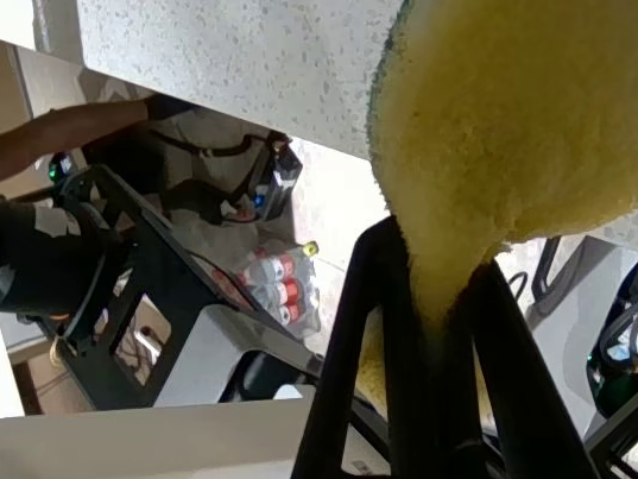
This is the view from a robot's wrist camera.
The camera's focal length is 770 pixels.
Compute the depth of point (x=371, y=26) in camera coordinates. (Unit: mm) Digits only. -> 287
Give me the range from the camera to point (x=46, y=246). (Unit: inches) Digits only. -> 22.5
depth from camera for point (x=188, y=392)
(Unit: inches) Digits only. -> 20.8
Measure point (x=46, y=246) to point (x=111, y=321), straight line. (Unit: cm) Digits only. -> 7.9
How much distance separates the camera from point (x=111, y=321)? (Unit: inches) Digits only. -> 24.0
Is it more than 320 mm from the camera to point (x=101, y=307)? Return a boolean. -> true
